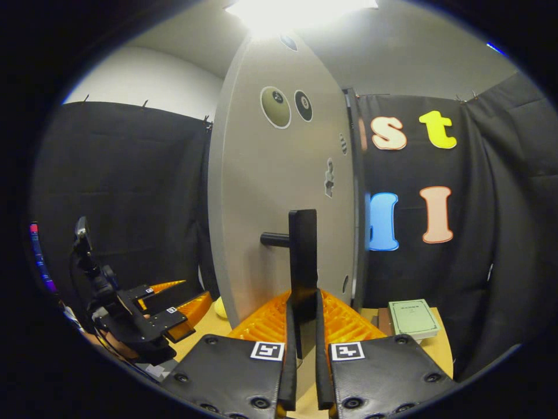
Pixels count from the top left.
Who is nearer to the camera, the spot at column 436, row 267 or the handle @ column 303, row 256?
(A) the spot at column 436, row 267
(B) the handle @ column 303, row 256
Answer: (B)
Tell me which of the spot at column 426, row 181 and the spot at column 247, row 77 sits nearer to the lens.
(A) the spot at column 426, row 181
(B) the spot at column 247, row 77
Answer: (B)
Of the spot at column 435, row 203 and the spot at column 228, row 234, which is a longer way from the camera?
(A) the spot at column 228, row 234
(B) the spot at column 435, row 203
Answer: (B)
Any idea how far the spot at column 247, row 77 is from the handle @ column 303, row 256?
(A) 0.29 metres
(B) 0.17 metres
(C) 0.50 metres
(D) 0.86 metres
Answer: (B)
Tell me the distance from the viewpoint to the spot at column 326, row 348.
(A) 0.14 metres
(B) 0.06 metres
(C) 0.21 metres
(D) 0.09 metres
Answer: (B)
